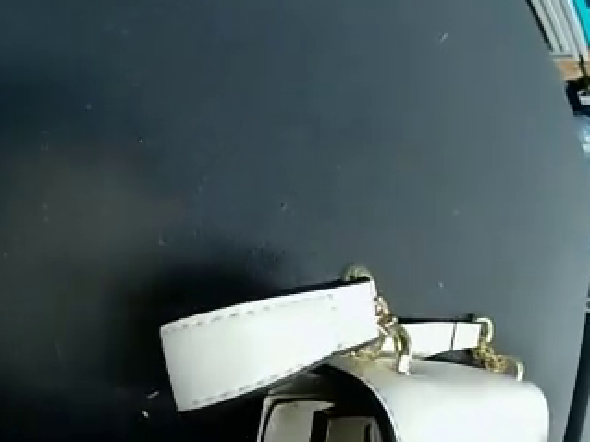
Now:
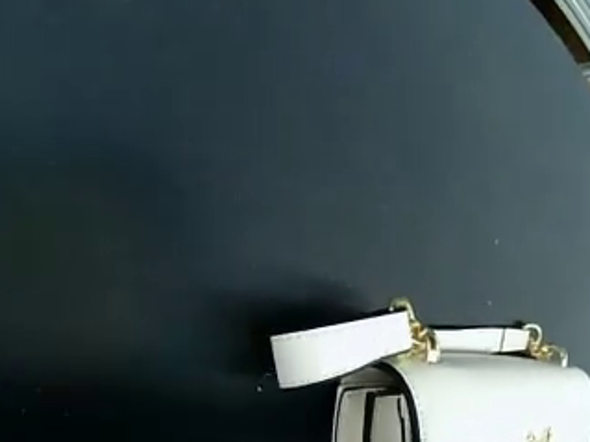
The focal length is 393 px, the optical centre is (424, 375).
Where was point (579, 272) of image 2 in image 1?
[530, 255]
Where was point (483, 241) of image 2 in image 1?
[439, 212]
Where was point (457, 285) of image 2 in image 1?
[407, 264]
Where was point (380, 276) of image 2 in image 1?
[314, 248]
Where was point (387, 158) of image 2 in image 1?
[335, 95]
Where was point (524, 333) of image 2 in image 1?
[475, 328]
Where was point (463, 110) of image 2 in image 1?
[429, 57]
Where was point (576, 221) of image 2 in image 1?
[530, 198]
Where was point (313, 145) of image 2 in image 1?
[241, 67]
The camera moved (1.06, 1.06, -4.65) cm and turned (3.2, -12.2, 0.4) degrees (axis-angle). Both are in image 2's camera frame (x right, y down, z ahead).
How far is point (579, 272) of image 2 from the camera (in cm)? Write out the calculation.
Match in image 1: (530, 255)
Lens distortion: too large to triangulate
Estimated depth ~ 36.3 cm
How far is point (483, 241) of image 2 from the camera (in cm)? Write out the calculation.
Match in image 1: (439, 212)
Lens distortion: too large to triangulate
Estimated depth ~ 24.0 cm
